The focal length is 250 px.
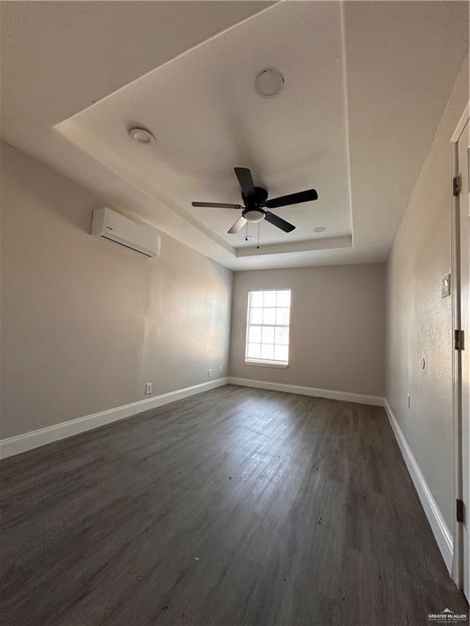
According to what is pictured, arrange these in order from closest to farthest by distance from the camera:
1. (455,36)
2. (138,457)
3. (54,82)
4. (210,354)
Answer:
1. (455,36)
2. (54,82)
3. (138,457)
4. (210,354)

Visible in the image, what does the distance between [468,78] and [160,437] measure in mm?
3395

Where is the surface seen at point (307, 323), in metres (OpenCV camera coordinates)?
(1.46, 0.21, 5.11)

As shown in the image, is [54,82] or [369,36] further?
[54,82]

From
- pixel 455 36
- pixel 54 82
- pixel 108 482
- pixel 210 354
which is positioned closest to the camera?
pixel 455 36

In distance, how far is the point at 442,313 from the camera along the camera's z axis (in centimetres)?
150

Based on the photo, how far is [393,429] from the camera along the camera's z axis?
10.3 feet

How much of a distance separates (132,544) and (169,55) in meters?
2.56

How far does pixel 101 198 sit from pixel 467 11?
3.05 m

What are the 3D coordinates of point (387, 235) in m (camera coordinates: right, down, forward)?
(2.08, -1.05, 3.46)

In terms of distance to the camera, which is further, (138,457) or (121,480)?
(138,457)

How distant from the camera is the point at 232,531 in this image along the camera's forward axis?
145 centimetres

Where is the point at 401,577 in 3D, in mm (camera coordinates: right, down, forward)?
(792, 1263, 1207)

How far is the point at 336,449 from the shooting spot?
257cm

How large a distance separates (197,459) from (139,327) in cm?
187

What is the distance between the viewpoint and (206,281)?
4891 millimetres

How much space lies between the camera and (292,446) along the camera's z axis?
260cm

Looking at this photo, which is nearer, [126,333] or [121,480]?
[121,480]

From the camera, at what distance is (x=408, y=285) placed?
250cm

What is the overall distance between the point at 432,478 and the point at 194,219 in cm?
359

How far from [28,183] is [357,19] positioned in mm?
2614

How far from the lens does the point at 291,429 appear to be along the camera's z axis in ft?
10.0

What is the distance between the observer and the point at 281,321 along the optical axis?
5434 mm
